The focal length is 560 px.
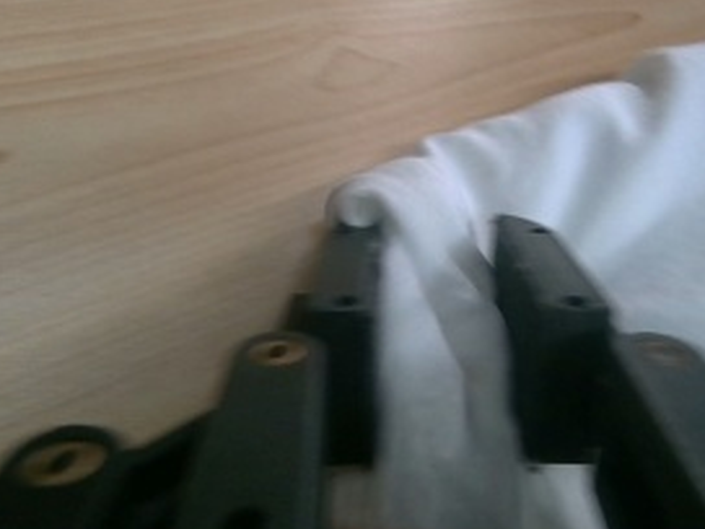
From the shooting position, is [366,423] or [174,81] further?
[174,81]

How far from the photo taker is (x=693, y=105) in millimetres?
143

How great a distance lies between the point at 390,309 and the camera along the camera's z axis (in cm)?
9.4

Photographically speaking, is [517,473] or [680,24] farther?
[680,24]

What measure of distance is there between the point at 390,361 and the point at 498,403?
1.8 cm

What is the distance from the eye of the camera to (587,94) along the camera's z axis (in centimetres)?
13.4

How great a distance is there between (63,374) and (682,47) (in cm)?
17.4

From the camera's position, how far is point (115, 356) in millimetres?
98

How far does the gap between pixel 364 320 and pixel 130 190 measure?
0.06 m

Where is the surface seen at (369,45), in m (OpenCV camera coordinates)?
(0.004, -0.053, 0.135)

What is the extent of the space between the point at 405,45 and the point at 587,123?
0.05 m

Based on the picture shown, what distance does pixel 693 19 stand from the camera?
176 mm

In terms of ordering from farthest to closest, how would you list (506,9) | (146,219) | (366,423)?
(506,9) > (146,219) > (366,423)

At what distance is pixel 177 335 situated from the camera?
3.98 inches

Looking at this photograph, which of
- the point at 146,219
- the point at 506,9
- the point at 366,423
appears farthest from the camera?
the point at 506,9

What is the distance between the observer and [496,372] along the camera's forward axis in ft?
0.29

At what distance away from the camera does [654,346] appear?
0.226 ft

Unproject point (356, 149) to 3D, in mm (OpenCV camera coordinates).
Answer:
(1, -25, 124)

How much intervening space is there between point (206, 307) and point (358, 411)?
3.9cm

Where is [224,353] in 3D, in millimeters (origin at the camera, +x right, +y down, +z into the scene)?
(-23, 16, 102)

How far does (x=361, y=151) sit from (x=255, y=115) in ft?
0.08

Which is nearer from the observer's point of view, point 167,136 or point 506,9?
point 167,136

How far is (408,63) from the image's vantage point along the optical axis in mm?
136
